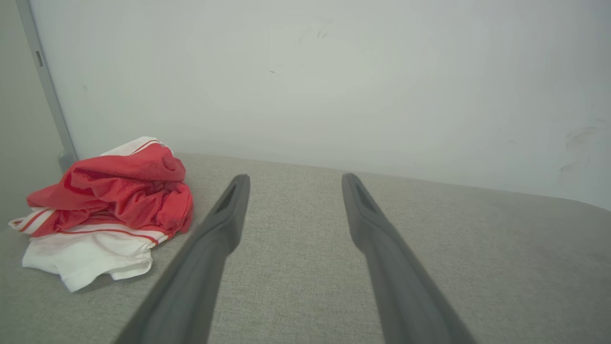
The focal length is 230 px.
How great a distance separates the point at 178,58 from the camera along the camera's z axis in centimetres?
56.8

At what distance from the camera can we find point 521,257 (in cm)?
30.2

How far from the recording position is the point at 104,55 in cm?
57.3

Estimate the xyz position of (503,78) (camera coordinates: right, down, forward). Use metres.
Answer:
(0.483, -0.209, 0.545)

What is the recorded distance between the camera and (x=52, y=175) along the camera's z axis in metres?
0.65

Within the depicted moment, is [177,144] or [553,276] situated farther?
[177,144]

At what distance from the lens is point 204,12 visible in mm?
521

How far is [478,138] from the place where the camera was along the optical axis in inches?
24.20

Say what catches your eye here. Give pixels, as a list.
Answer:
- garment (110, 205)

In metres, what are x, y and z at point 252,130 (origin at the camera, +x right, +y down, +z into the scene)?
(-0.140, -0.094, 0.639)

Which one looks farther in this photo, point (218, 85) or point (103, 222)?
point (218, 85)

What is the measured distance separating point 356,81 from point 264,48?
23.3cm

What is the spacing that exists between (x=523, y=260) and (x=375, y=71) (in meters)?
0.45

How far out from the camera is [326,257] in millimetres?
273

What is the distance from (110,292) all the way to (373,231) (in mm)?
272

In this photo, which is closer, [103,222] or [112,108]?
[103,222]

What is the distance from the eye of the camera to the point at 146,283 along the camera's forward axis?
0.23m

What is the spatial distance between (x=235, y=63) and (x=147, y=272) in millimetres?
488
